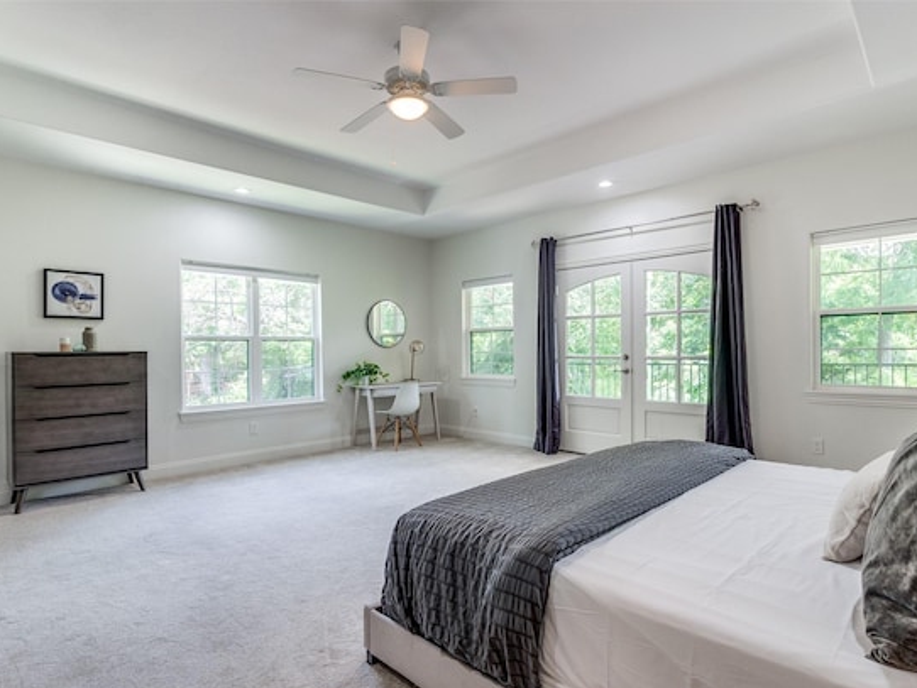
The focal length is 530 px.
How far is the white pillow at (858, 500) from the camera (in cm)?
144.3
